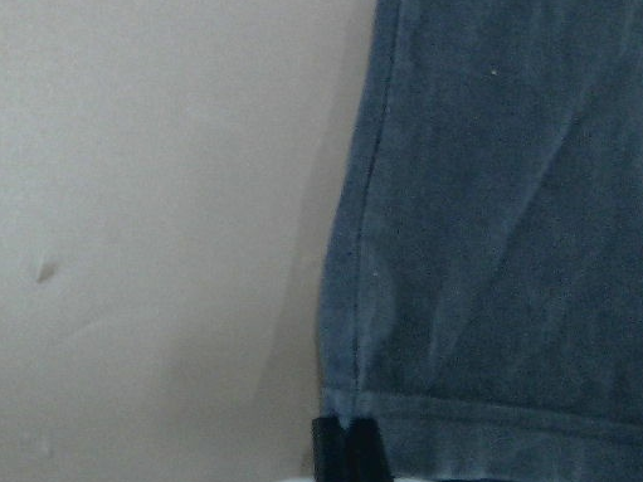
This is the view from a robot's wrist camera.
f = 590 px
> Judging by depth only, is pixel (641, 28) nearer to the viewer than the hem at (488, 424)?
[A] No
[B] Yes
[A] No
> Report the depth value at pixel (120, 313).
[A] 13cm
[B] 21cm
[A] 13cm
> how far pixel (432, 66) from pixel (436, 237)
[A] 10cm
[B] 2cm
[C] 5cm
[C] 5cm
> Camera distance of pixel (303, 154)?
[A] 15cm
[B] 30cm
[A] 15cm
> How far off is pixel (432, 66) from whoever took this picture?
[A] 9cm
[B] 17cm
[B] 17cm
